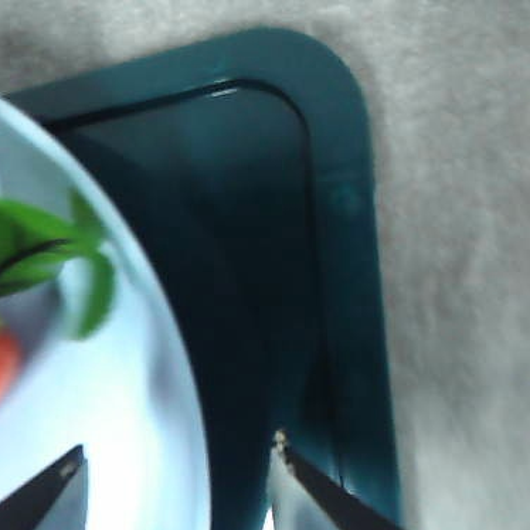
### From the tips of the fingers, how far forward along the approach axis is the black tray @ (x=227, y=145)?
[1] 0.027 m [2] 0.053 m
[2] 0.053 m

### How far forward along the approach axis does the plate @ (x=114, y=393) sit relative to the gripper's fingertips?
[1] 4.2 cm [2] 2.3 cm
[1] 4.2 cm

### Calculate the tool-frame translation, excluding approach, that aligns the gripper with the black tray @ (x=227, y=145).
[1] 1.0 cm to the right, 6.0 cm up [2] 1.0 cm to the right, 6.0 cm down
[1] 1.0 cm to the right, 6.0 cm up

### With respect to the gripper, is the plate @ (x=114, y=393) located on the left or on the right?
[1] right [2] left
[2] left

